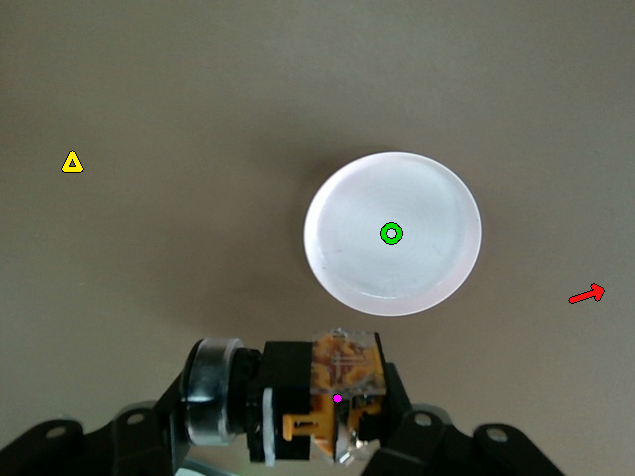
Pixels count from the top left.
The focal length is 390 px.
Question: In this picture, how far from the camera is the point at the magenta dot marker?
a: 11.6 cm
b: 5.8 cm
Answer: a

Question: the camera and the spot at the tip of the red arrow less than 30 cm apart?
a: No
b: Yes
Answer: a

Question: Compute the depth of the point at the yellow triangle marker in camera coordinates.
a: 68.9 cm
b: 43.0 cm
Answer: b

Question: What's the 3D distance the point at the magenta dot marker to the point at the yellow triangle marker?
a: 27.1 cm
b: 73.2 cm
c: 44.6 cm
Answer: c

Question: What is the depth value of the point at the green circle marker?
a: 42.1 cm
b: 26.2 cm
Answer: a

